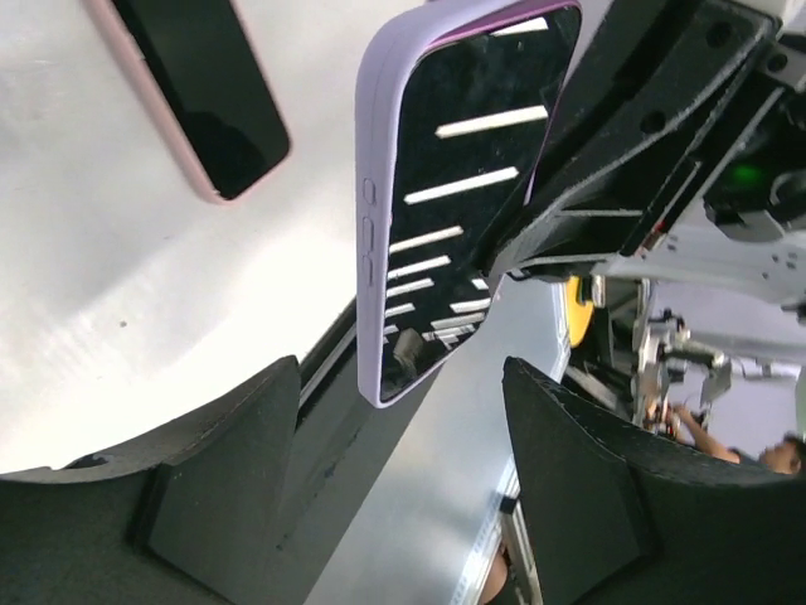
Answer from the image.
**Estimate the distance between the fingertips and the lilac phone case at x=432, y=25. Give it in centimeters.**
The distance from the fingertips to the lilac phone case at x=432, y=25 is 9.0 cm.

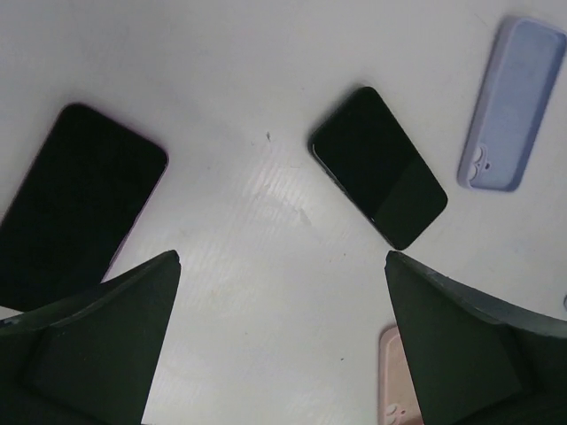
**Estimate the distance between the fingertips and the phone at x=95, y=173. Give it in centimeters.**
The distance from the fingertips to the phone at x=95, y=173 is 14.9 cm.

